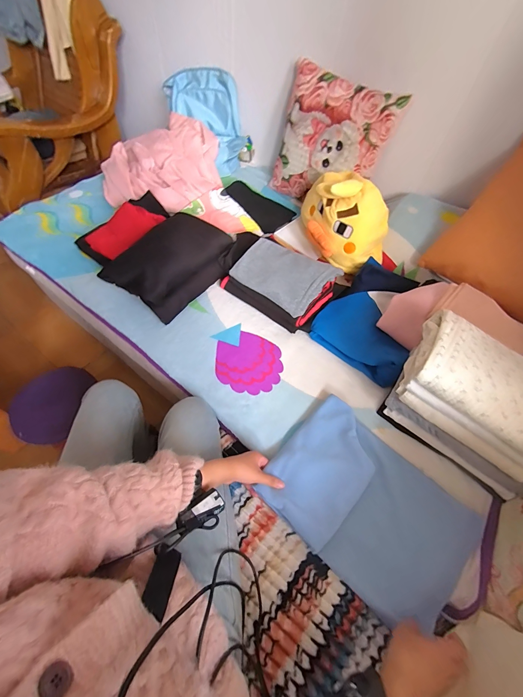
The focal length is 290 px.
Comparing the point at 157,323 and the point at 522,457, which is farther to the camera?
the point at 157,323

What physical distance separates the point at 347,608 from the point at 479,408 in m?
0.396

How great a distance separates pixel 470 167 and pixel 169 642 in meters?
1.211

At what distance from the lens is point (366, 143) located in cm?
85.6

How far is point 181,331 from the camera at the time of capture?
74.8 cm

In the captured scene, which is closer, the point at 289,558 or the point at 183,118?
the point at 289,558

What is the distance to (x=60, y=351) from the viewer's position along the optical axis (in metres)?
1.189

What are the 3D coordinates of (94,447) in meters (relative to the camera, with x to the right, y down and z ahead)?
(-0.311, 0.185, 0.541)

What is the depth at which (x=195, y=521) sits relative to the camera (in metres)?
0.409

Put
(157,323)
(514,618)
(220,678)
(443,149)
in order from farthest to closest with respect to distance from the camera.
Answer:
(443,149)
(157,323)
(514,618)
(220,678)

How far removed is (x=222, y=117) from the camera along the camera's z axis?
1.132m

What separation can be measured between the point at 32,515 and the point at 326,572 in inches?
18.32

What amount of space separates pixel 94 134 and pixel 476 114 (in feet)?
5.069

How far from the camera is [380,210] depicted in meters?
0.740

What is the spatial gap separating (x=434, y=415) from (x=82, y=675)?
22.71 inches

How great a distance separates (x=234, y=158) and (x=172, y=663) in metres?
1.339

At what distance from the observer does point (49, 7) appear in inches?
46.10

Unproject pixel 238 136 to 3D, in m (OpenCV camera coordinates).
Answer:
(-0.093, -0.842, 1.150)

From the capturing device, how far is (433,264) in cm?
79.6

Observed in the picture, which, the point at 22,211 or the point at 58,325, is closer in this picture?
the point at 22,211

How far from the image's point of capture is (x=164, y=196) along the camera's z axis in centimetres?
96.1

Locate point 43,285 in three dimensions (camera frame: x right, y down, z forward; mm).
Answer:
(-679, -195, 901)

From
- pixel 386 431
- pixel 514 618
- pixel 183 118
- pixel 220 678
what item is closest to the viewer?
pixel 220 678
